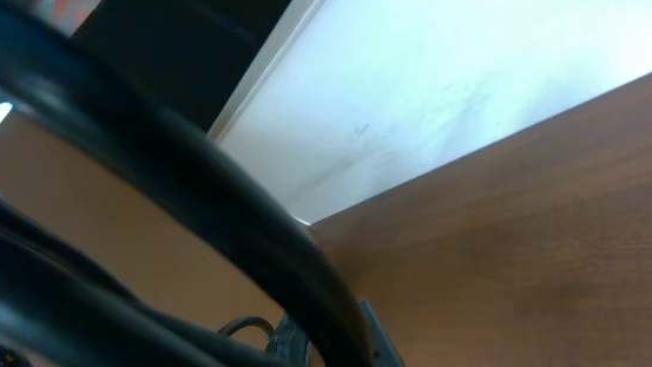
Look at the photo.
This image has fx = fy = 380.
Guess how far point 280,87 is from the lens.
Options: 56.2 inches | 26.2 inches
26.2 inches
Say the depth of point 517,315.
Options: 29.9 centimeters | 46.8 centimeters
46.8 centimeters
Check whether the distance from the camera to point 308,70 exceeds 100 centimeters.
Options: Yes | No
No
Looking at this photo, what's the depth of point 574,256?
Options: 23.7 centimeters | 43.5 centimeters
43.5 centimeters
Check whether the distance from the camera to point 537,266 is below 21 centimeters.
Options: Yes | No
No
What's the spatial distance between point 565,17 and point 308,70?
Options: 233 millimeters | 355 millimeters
355 millimeters
